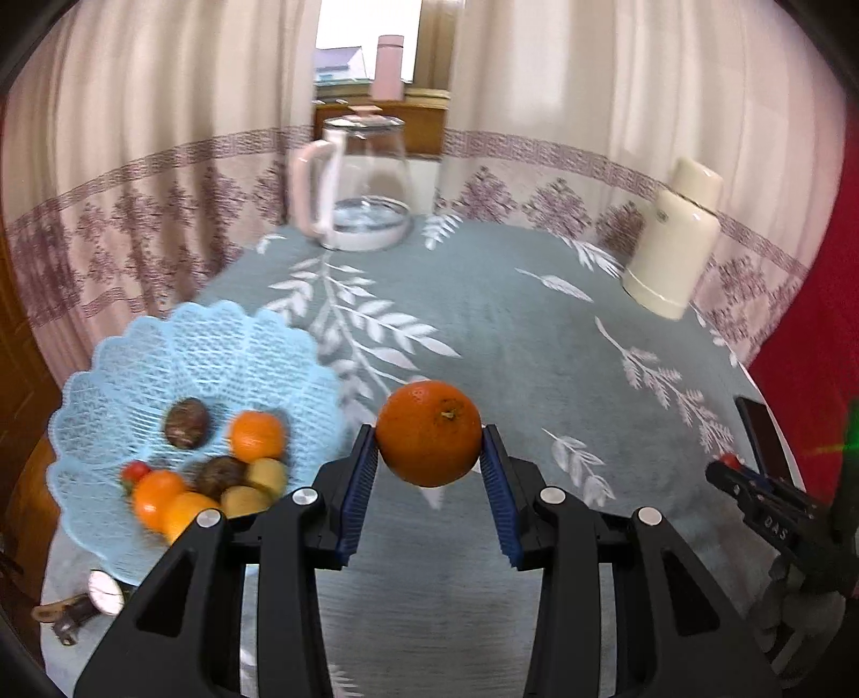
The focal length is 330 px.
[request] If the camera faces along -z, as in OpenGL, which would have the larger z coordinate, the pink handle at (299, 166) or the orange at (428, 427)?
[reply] the orange
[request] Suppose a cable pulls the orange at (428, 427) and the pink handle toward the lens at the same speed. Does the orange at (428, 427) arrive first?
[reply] yes
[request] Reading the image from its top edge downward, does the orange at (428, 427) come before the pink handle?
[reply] no
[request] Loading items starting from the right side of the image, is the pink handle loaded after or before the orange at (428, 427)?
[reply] after
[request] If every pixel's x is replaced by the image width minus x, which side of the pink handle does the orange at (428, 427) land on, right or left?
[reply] left
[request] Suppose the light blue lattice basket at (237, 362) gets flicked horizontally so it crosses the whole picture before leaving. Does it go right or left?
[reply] right
